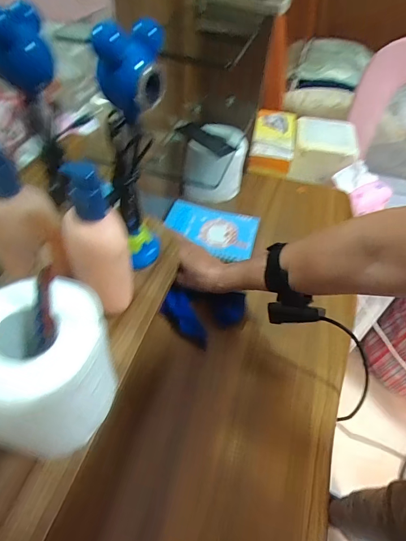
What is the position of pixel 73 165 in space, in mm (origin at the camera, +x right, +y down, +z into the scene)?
(-101, -82, 268)

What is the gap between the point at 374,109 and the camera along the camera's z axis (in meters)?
0.999

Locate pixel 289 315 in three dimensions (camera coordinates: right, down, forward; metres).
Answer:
(0.113, 0.059, 0.448)

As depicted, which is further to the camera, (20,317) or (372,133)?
(372,133)

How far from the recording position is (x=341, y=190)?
31.29 inches

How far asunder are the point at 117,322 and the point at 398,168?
1.081m

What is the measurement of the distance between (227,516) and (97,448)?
21.7 cm

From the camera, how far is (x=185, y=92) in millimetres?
601

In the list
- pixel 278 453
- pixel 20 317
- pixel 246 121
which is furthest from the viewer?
pixel 246 121

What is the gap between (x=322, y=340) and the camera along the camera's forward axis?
0.514 m

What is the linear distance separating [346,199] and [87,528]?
76.9cm

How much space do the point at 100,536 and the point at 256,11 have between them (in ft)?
2.522

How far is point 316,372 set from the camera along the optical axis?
49.1 centimetres

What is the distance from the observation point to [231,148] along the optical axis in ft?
1.828

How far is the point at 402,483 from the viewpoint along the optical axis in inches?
24.63

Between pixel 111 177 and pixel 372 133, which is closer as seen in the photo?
pixel 111 177

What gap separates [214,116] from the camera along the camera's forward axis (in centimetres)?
74.8

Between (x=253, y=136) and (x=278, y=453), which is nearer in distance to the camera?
(x=278, y=453)

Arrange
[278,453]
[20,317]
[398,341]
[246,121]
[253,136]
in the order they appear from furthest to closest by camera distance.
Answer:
[398,341], [253,136], [246,121], [278,453], [20,317]

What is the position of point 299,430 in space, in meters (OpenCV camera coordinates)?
(0.123, 0.203, 0.438)

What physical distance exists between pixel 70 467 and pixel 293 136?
82.6cm

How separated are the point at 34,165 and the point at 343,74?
1.538 metres

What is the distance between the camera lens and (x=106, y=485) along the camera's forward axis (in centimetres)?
47.9
